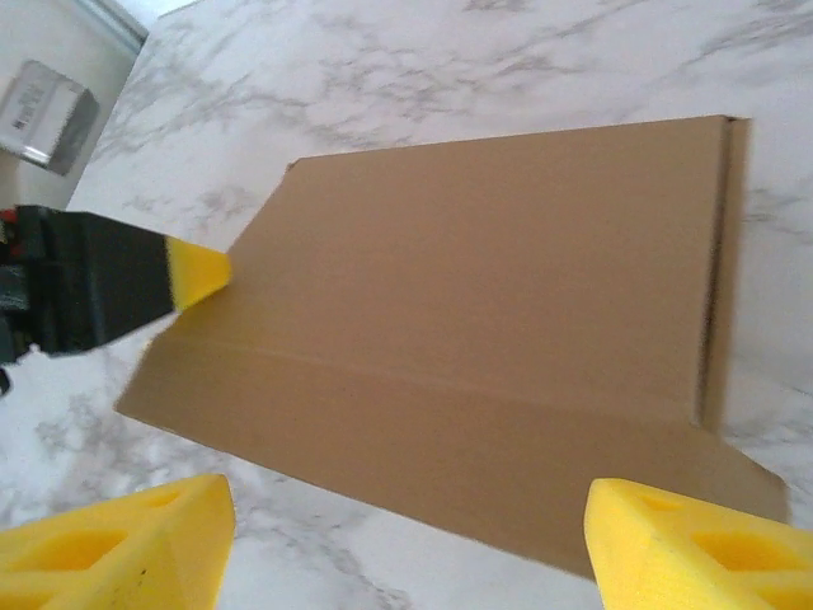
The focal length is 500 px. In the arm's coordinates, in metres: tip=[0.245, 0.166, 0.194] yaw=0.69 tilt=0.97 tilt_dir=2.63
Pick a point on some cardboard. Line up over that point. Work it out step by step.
Cardboard: pixel (461, 331)
Going straight down, the gripper lands at: (515, 520)
Error right in the picture ≈ -0.018 m
Error up in the picture ≈ 0.066 m
Picture right, in the arm's axes = (cos(yaw), sin(yaw)) = (cos(0.69), sin(0.69)) = (0.771, 0.637)
Picture up, in the arm's axes = (-sin(yaw), cos(yaw)) = (-0.637, 0.771)
Move = error right × picture right + error up × picture up = -0.018 × (0.771, 0.637) + 0.066 × (-0.637, 0.771) = (-0.056, 0.039) m
Goal = tip + move = (0.245, 0.166) + (-0.056, 0.039) = (0.189, 0.205) m
Distance to move = √((-0.056)² + 0.039²) = 0.068 m
Lined up before the move (within 0.02 m)? 0.068 ≥ 0.02, so no
